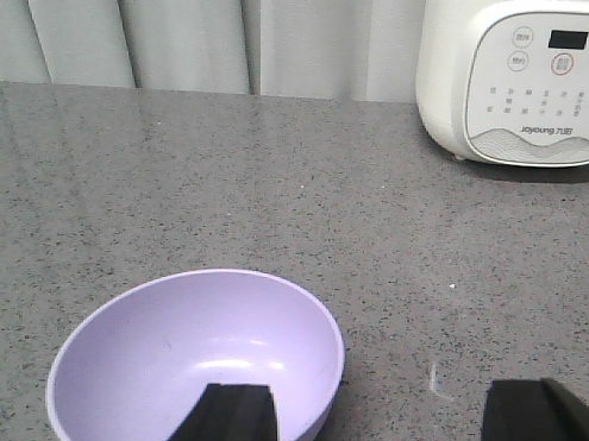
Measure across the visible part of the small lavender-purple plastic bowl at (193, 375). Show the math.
True span ≈ 13.1 cm
Edge pixels: (46, 387), (343, 363)
Apparent span = √((343 - 46)² + (387 - 363)²) = 298 px
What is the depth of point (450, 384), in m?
0.35
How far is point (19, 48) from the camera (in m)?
0.66
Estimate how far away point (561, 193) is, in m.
0.54
